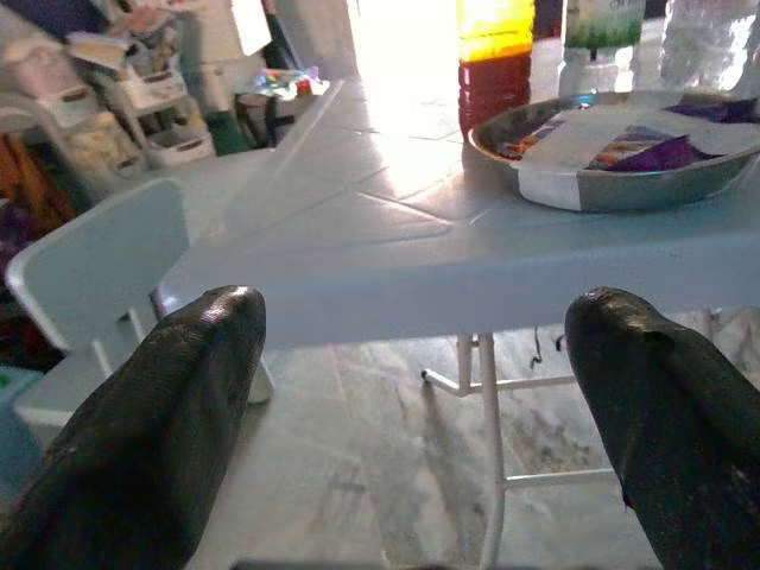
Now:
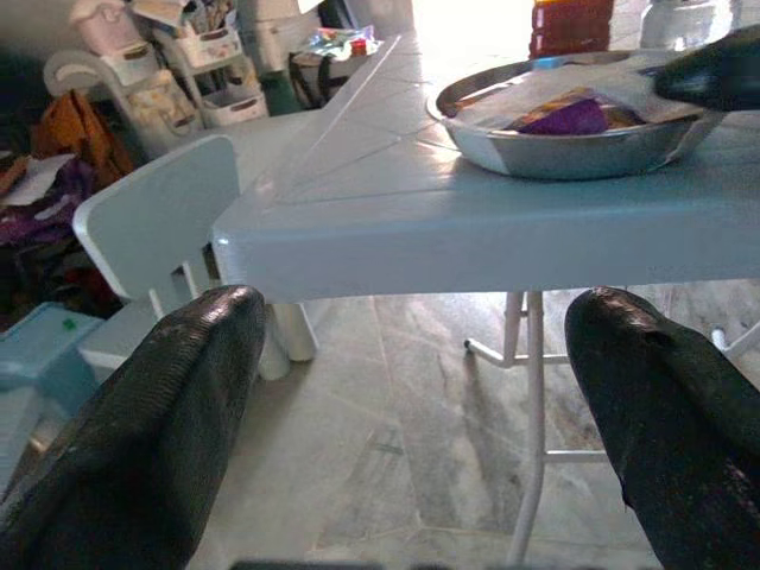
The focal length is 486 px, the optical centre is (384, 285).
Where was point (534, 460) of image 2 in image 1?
[495, 487]
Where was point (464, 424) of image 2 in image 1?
[426, 456]
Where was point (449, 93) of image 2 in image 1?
moved
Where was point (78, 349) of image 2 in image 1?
[14, 407]
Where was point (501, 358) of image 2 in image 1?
[457, 386]
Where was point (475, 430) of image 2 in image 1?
[436, 461]
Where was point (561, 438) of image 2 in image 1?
[519, 463]
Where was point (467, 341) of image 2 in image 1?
[424, 371]
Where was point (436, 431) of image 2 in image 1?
[398, 465]
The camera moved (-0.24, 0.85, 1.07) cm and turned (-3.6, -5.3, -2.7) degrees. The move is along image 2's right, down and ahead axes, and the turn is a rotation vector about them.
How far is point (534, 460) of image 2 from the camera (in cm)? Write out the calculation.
Same point in image 1: (495, 487)
Lens distortion: small
With the camera's turn undone = (495, 487) rotated by (3.6, 5.3, 2.7) degrees = (531, 463)
Disparity in x = 531 - 534 = -3 px, too small to triangulate
Estimated depth ≈ 78.5 cm
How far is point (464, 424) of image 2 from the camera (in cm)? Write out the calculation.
Same point in image 1: (426, 456)
Lens distortion: small
With the camera's turn undone = (426, 456) rotated by (3.6, 5.3, 2.7) degrees = (463, 427)
Disparity in y = 427 - 424 = 3 px, too small to triangulate
Estimated depth ≈ 102.7 cm
